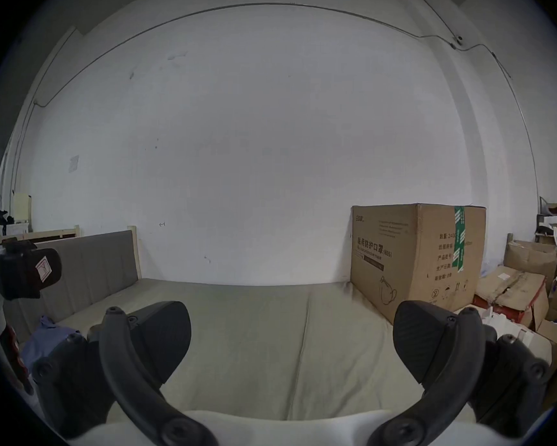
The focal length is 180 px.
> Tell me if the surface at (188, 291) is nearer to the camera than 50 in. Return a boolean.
True
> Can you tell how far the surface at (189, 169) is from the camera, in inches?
42.7 in.
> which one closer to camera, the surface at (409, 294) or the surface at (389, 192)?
The surface at (409, 294).
